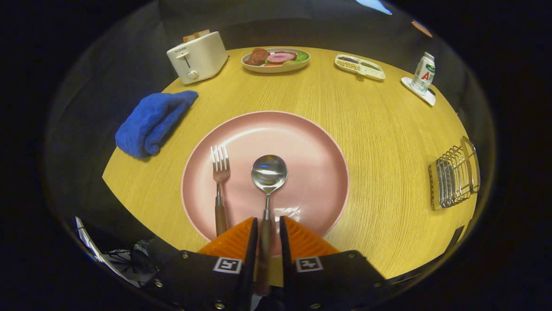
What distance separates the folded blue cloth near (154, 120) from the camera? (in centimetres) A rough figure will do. Maybe 20 centimetres.
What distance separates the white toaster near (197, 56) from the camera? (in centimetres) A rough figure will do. Maybe 26 centimetres.
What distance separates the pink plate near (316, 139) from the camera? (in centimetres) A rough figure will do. Maybe 20 centimetres.
